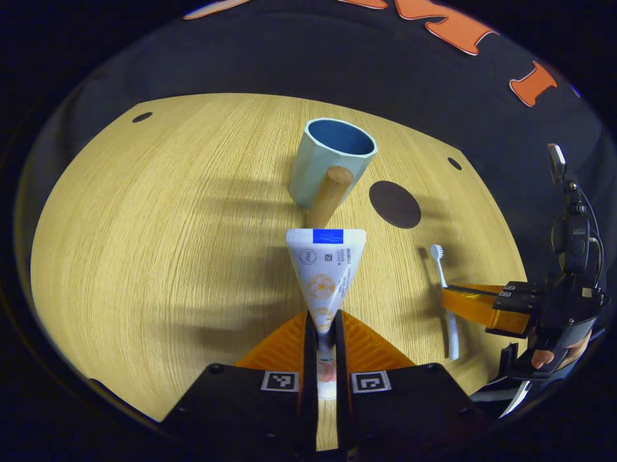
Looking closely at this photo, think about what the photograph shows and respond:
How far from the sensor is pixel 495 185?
16.77 inches

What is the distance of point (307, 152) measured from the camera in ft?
0.572

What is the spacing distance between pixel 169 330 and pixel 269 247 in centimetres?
13.8

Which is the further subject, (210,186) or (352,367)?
(210,186)

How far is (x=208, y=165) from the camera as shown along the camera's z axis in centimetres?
24.1

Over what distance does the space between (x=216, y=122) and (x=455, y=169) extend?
57.4cm

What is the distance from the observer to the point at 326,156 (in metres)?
0.166

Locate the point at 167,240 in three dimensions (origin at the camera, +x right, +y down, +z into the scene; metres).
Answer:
(-0.146, 0.011, 0.176)

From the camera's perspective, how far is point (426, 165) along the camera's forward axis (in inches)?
14.87

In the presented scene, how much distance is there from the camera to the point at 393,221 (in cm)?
25.9

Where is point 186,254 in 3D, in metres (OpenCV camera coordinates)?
(-0.120, 0.025, 0.175)

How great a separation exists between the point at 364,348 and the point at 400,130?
0.556 meters

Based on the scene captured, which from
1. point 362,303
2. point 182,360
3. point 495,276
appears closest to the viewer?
point 182,360

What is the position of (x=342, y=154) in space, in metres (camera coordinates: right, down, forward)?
(0.028, -0.074, 0.161)

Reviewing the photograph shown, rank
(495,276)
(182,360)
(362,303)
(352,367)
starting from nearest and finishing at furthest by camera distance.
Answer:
(352,367) < (182,360) < (362,303) < (495,276)

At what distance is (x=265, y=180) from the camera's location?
24.7 centimetres

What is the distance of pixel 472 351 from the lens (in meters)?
0.176

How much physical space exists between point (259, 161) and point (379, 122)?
0.364 meters

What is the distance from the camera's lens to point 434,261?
24.1 centimetres

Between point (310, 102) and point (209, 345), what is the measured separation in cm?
56.2

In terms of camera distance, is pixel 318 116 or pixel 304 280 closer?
pixel 304 280

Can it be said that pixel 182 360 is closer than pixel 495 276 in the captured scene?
Yes

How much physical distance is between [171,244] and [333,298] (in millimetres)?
168
